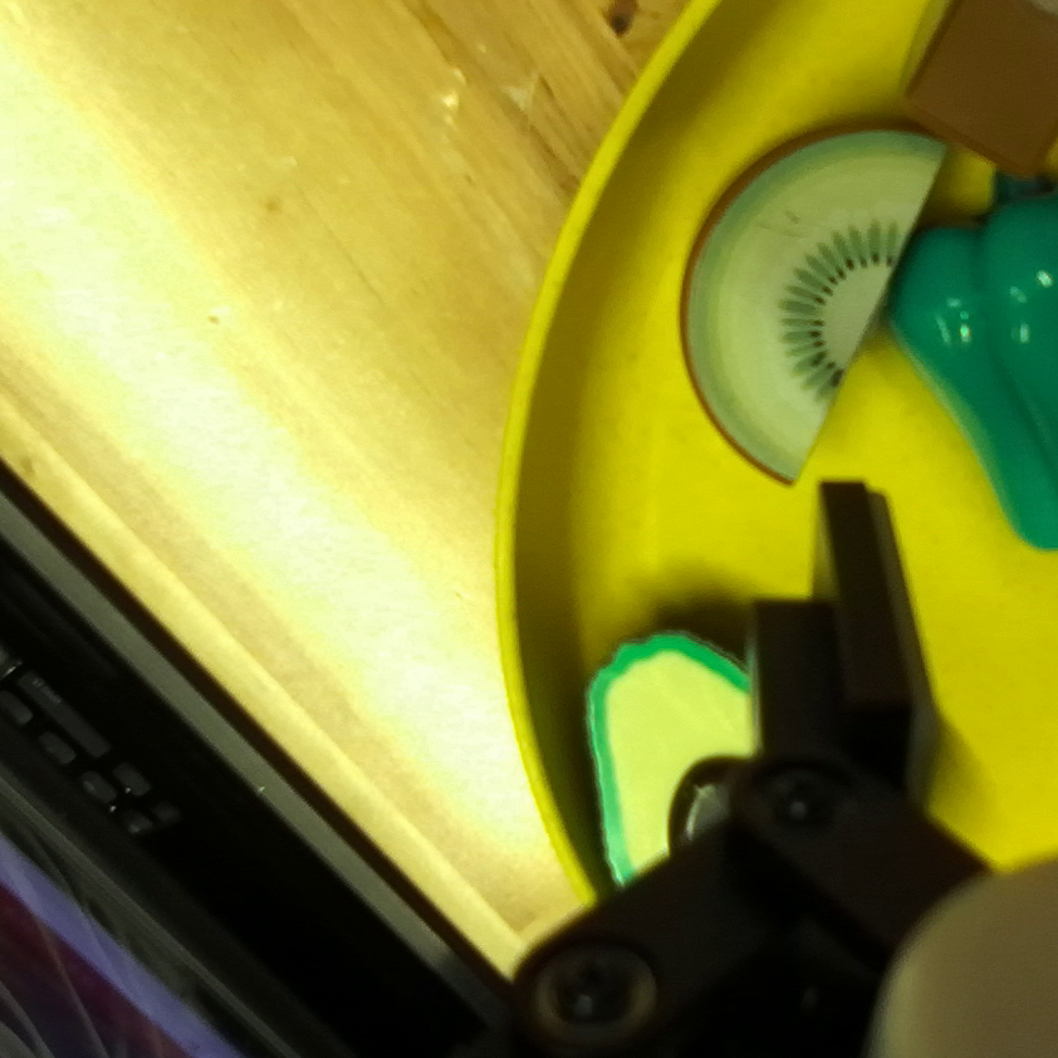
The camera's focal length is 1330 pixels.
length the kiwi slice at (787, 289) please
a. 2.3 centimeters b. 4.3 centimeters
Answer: b. 4.3 centimeters
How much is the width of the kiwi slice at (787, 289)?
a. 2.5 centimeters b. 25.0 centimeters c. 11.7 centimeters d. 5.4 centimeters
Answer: a. 2.5 centimeters
